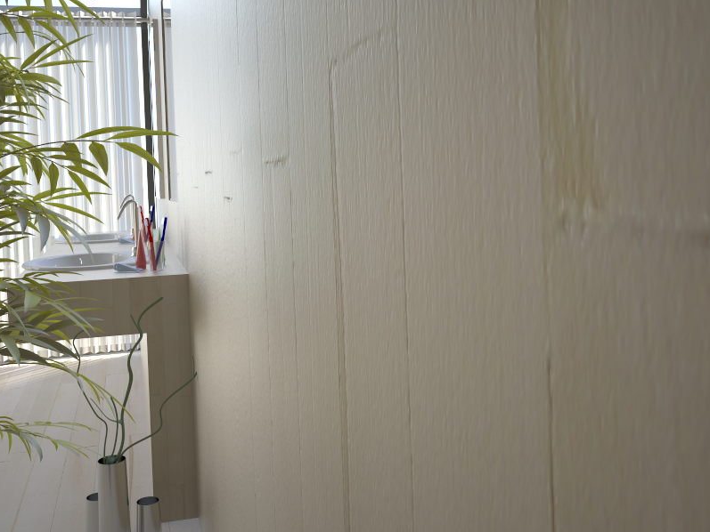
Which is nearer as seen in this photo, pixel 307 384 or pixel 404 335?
pixel 404 335

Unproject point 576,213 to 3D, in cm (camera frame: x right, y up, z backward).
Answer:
(9, 2, -32)

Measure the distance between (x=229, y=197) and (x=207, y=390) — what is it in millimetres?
782

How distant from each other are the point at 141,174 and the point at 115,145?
23 cm

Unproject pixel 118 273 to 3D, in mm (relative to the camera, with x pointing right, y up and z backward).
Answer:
(-765, -24, -2539)

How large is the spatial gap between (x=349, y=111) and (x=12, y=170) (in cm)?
91

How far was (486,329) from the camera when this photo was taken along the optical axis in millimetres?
412

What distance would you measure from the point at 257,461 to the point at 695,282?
104 cm

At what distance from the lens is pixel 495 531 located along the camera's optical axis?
422 mm

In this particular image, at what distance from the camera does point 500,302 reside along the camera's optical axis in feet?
1.30

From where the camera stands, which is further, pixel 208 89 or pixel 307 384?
pixel 208 89

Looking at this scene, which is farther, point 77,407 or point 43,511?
point 77,407

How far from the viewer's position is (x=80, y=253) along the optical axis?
3.14m

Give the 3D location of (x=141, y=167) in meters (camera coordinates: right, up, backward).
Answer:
(-1.31, 0.60, -4.76)

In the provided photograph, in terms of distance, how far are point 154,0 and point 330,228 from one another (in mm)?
3580

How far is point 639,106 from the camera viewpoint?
0.28 meters

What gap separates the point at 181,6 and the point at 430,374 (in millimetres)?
2004

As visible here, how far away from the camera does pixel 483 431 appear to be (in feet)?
1.40

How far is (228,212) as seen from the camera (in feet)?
4.65

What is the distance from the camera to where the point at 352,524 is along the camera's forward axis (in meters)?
0.70

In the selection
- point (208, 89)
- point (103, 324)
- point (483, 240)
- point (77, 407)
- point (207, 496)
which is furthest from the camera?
point (77, 407)

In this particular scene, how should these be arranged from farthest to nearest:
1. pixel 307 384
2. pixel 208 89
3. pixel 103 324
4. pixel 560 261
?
pixel 103 324, pixel 208 89, pixel 307 384, pixel 560 261

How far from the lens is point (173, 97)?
2857mm
